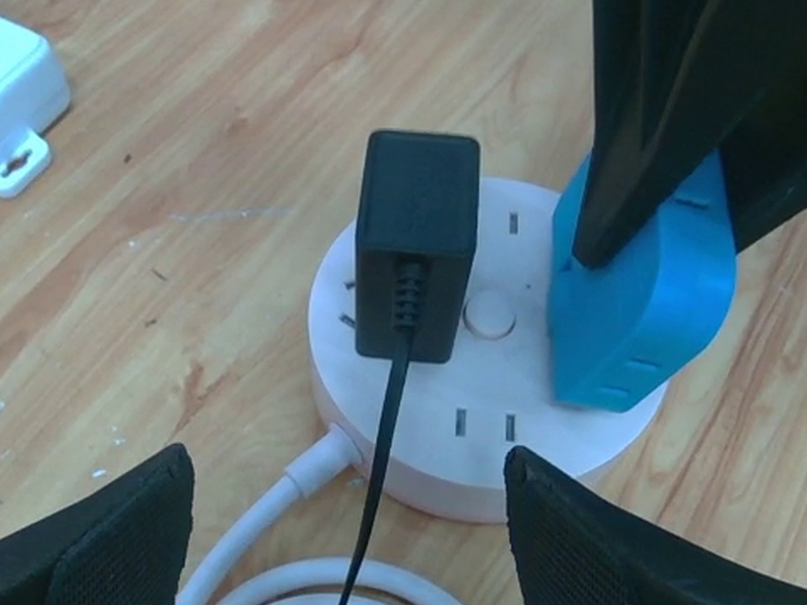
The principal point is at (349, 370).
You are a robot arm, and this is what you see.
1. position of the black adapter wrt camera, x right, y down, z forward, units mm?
(15, -33, 155)
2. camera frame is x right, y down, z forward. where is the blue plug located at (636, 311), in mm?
(57, -12, 145)
